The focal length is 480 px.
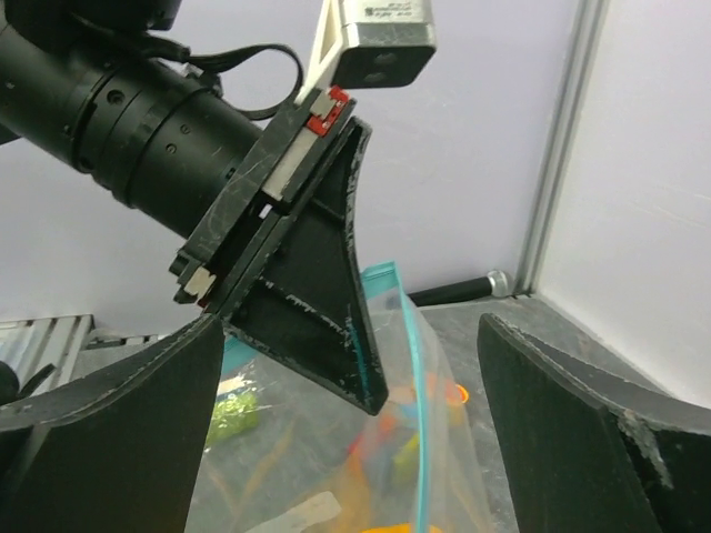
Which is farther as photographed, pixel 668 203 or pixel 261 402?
pixel 668 203

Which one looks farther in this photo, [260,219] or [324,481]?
[324,481]

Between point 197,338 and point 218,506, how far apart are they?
0.357 m

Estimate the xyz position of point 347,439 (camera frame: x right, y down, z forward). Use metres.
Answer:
(-0.009, 0.180, 0.498)

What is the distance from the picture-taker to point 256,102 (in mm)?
616

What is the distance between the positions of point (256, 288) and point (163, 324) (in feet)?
1.939

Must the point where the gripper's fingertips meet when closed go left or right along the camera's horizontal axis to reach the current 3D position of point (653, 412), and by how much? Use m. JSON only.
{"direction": "right", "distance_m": 0.048}

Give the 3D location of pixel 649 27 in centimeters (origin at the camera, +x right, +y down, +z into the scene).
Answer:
(38.2, -31.2, 62.0)

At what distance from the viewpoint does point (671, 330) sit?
62.6cm

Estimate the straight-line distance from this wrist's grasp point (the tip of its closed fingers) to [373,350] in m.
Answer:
0.059

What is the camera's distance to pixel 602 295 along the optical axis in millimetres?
730

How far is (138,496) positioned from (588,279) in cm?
78.1

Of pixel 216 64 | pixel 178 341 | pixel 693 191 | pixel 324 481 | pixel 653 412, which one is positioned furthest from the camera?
pixel 693 191

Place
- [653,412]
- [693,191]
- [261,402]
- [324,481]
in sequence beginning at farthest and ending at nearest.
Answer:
[693,191] → [261,402] → [324,481] → [653,412]

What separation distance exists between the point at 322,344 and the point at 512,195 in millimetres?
687

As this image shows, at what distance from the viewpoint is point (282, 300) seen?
7.51 inches

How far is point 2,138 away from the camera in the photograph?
0.205m

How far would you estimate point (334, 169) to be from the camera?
19.2cm

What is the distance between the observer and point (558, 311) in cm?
78.9

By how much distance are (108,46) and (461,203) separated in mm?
666

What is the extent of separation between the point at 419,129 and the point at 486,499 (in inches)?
19.47

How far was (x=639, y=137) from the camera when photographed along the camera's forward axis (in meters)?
0.648

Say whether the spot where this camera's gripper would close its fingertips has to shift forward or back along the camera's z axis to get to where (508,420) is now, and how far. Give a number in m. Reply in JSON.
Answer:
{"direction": "back", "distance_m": 0.029}

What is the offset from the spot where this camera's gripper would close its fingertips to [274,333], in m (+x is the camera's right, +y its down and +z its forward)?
(-0.031, 0.010, 0.043)

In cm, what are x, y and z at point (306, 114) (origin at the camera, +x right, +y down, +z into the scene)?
(-1.8, -5.5, 17.4)

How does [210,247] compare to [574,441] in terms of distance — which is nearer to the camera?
[574,441]

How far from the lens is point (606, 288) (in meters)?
0.722
